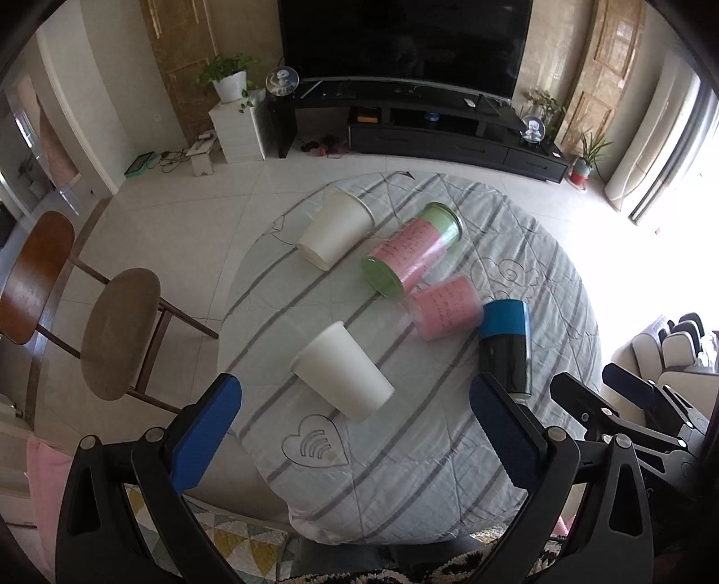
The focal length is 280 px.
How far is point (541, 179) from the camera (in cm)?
155.4
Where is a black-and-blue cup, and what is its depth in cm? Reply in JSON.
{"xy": [506, 351], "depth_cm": 25.1}
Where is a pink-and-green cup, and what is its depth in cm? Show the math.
Pixel: (411, 252)
Opposite edges: (398, 231), (429, 268)
Span in pixels = √((429 − 398)² + (268 − 231)²) = 48 px
Real span ≈ 5.6 cm
Distance = focal length × real span ÷ span in pixels = 280 × 5.6 ÷ 48 = 32.7 cm
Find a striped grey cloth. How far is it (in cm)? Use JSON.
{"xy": [450, 449], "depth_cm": 25.4}
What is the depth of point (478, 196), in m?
0.43
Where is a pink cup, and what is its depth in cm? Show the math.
Pixel: (445, 308)
Opposite edges: (436, 284), (449, 334)
Span in pixels = √((449 − 436)² + (334 − 284)²) = 52 px
Real span ≈ 5.6 cm
Distance = focal length × real span ÷ span in pixels = 280 × 5.6 ÷ 52 = 30.2 cm
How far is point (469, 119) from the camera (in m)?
1.39
